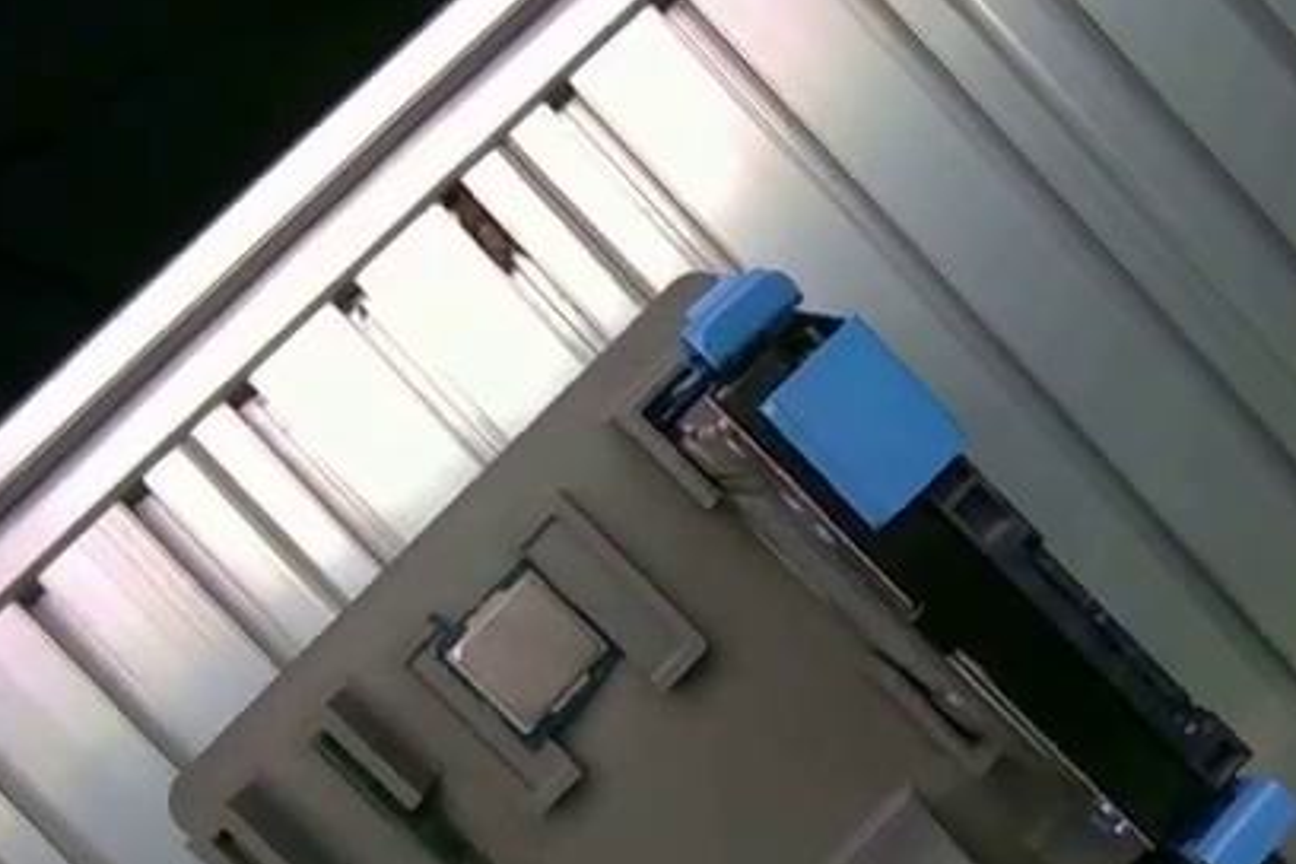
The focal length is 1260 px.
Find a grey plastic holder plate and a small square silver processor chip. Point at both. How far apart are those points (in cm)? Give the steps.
Grey plastic holder plate: pixel (735, 738), depth ≈ 34.2 cm
Small square silver processor chip: pixel (525, 649), depth ≈ 33.2 cm
Offset in the image plane ≈ 6.1 cm
Depth offset = 34.2 - 33.2 = 1.0 cm
Straight-line distance = √(offset in the image plane² + depth offset²) = √(6.1² + 1.0²) = 6.2 cm
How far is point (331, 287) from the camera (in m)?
0.345
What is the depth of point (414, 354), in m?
0.346
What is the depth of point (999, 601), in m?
0.194
